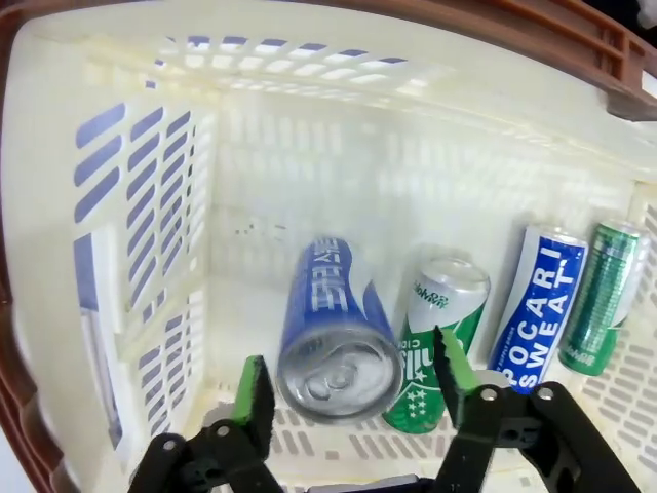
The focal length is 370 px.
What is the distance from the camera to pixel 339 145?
0.246m

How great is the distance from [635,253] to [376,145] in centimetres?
25.1

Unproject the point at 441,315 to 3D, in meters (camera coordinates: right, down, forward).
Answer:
(0.085, 0.044, 0.256)

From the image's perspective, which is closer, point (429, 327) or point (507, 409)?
point (507, 409)

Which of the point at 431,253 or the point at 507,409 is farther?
the point at 431,253

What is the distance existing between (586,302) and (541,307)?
0.209ft

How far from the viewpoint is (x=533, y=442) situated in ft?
0.309

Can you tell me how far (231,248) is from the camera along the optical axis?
0.261 m

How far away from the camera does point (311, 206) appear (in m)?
0.256

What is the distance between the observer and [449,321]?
256mm

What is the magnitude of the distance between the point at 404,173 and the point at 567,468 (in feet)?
0.703

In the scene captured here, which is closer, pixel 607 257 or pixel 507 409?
pixel 507 409

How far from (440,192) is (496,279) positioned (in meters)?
0.092

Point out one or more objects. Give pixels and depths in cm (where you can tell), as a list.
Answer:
- slim blue metal can (336, 330)
- blue-and-white can lettered POCARI SWEAT (539, 308): 26.7 cm

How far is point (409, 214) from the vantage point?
0.265 meters

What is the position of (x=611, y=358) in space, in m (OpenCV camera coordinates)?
(0.290, 0.105, 0.285)

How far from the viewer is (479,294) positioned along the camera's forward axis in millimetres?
252

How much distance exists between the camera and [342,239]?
10.29 inches
